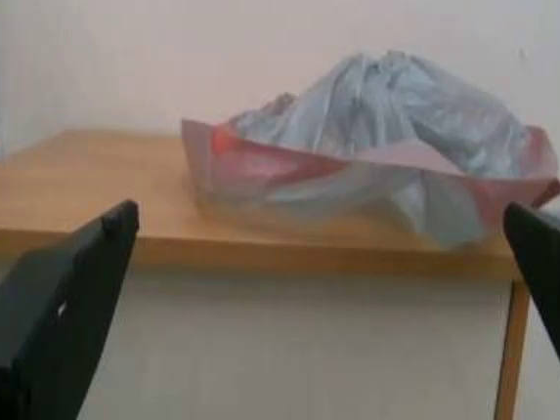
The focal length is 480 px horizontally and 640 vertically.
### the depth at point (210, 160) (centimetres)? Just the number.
28.5

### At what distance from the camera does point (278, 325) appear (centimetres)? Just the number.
29.2

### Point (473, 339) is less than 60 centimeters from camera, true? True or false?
True

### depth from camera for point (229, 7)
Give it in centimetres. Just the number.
57.7

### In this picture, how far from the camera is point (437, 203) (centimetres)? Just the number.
25.5

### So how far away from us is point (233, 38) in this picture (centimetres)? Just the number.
58.5

